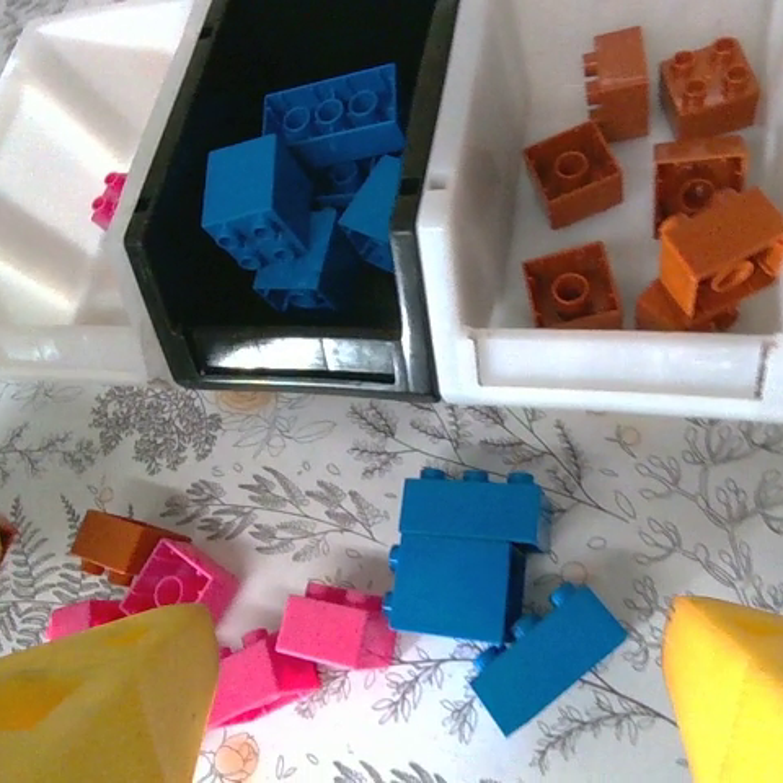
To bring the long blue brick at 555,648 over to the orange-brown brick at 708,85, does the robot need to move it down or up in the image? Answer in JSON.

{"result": "up"}

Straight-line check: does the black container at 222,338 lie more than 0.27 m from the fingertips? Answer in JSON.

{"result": false}

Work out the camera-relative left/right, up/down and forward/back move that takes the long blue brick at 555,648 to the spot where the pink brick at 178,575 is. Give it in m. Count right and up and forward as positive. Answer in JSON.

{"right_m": -0.137, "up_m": 0.005, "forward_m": 0.060}

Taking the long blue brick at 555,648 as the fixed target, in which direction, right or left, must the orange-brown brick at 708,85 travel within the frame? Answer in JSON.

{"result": "left"}

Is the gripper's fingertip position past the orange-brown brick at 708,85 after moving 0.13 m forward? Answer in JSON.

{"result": false}

